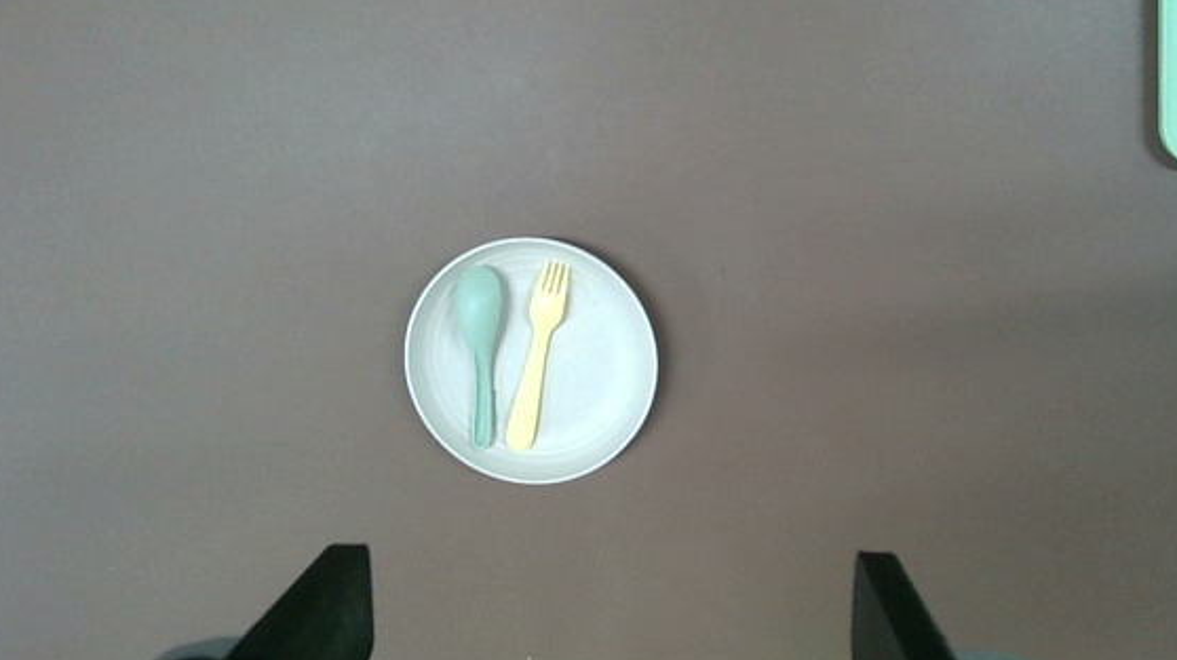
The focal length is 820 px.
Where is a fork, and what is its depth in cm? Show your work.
Location: (555, 279)
Edges: (521, 447), (555, 260)
Apparent size = sqrt((555 - 521)^2 + (447 - 260)^2) = 190 px
Physical size ≈ 15.6 cm
Depth = focal length * physical size / apparent size = 820 * 15.6 / 190 = 67.3 cm
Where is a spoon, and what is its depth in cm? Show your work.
Location: (479, 285)
Edges: (478, 266), (478, 445)
Apparent size = 445 - 266 = 179 px
Physical size ≈ 14.8 cm
Depth = focal length * physical size / apparent size = 820 * 14.8 / 179 = 67.8 cm
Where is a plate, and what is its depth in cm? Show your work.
Location: (602, 359)
Edges: (406, 361), (657, 361)
Apparent size = 657 - 406 = 251 px
Physical size ≈ 19.9 cm
Depth = focal length * physical size / apparent size = 820 * 19.9 / 251 = 65.0 cm
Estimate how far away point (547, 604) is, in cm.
69.3
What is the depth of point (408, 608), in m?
0.699
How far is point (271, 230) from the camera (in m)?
0.649
